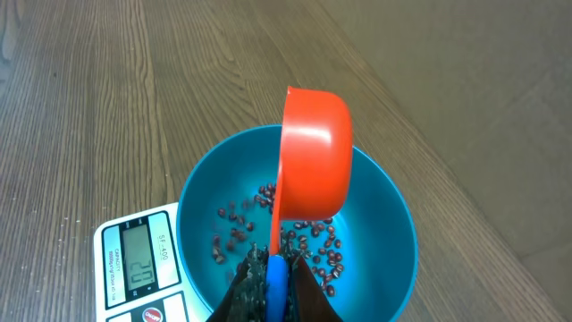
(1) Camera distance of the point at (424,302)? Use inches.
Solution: 11.3 in
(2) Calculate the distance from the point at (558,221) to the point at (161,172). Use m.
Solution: 0.425 m
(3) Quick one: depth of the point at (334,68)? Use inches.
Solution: 20.0 in
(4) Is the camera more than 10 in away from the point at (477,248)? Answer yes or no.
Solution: yes
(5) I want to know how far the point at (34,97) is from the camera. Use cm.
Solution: 33.4 cm
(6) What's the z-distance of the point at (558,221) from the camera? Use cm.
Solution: 30.5 cm
